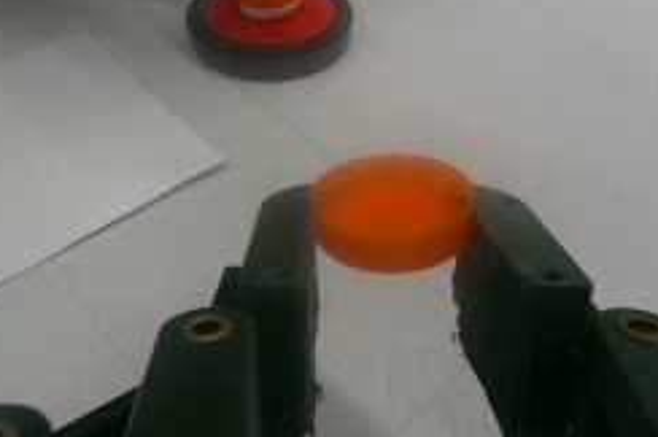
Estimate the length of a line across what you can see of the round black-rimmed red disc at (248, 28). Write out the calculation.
Actual size ≈ 6.4 cm
Endpoints: (190, 30), (349, 25)
Apparent size = √((349 − 190)² + (30 − 25)²) = 159 px
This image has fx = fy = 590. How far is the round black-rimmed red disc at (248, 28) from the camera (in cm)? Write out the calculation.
Distance from the camera = focal length × actual size ÷ apparent size = 590 × 6.4 ÷ 159 = 23.7 cm
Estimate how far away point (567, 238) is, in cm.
18.2
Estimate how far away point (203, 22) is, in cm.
23.7
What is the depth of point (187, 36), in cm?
25.1
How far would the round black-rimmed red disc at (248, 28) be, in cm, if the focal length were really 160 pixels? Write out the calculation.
Distance from the camera = focal length × actual size ÷ apparent size = 160 × 6.4 ÷ 159 = 6.4 cm
